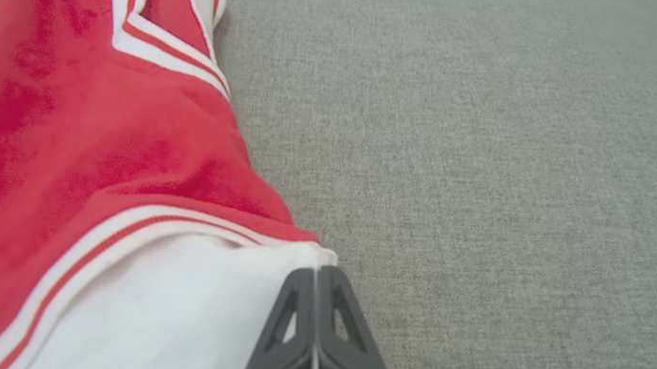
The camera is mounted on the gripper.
| farther from viewpoint the surface at x=310, y=151 vs the surface at x=29, y=244 | the surface at x=310, y=151 |
| the surface at x=372, y=223 depth value | 15.8cm |
| estimated depth of the surface at x=596, y=123 | 20.4cm |
| the surface at x=421, y=234 observed depth | 15.6cm |
